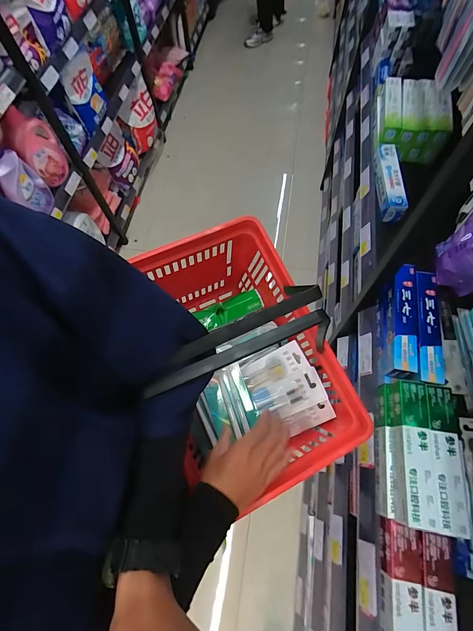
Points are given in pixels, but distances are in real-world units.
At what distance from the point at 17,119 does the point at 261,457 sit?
4.365ft

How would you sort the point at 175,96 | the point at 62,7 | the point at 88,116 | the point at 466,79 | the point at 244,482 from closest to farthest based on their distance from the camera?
the point at 244,482
the point at 466,79
the point at 62,7
the point at 88,116
the point at 175,96

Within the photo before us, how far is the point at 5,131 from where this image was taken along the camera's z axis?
106.6 cm

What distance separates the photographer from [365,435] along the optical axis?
475mm

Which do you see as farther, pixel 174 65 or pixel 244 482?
pixel 174 65

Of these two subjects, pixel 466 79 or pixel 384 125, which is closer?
pixel 466 79

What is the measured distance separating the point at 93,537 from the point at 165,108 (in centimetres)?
240.3

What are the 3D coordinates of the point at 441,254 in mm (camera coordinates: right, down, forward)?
(486, -144, 731)

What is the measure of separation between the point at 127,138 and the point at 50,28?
697 millimetres

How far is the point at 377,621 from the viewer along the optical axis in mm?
491

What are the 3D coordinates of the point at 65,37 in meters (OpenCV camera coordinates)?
(-0.623, -1.012, 1.131)

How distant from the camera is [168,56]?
2138 millimetres

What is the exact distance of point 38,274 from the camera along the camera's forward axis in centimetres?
19.8

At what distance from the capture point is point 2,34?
0.93 m

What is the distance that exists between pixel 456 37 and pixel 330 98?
171.4cm

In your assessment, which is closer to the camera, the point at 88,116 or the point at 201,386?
the point at 201,386

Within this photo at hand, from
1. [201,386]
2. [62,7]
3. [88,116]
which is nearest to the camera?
[201,386]

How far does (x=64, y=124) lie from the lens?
4.180 feet

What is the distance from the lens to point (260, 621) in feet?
3.73

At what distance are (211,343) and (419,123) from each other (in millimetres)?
856

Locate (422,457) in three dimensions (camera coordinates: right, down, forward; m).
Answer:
(0.300, 0.230, 0.499)

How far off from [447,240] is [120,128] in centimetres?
172.7

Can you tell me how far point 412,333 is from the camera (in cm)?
58.5
